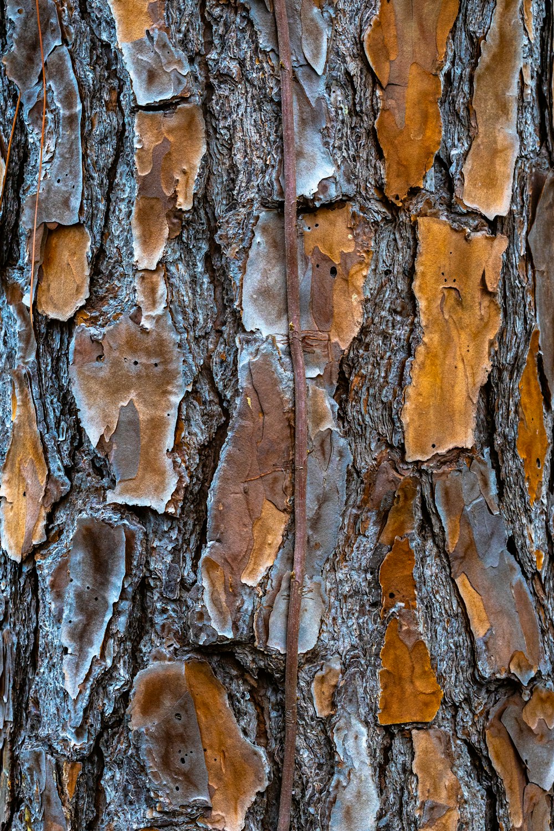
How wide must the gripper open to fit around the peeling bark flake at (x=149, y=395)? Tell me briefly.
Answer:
Around 4.0cm across.
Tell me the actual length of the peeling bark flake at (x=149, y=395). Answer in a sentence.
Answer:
It's about 7.2cm long.
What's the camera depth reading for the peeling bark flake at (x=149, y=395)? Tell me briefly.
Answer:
Estimated at 37.0cm.
